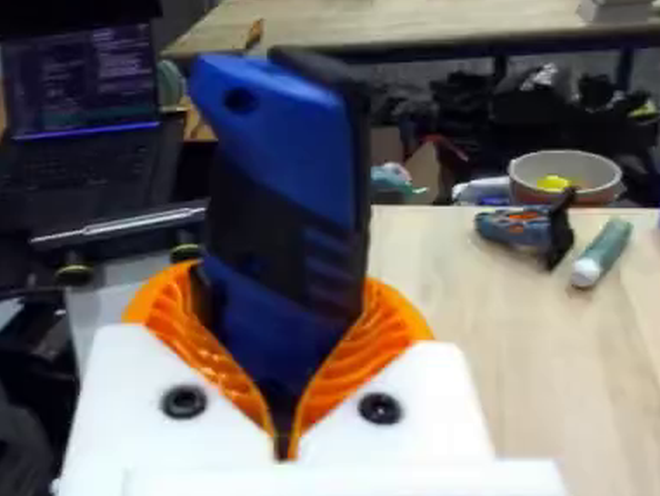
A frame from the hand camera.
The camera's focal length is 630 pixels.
For my depth test, please say which of the spot at pixel (595, 87) and the spot at pixel (156, 134) is the farther object.

spot at pixel (595, 87)

If I drew a straight line from the spot at pixel (595, 87) to the spot at pixel (64, 200), how long would it be (centimetres)? Number only.

221.6

Estimate the real-world distance between the spot at pixel (527, 326) and the spot at pixel (640, 248). [centimetres] Number only.

21.7

From this vantage point, how far off is the spot at pixel (369, 47) (centimetres)? Number only.

208.6

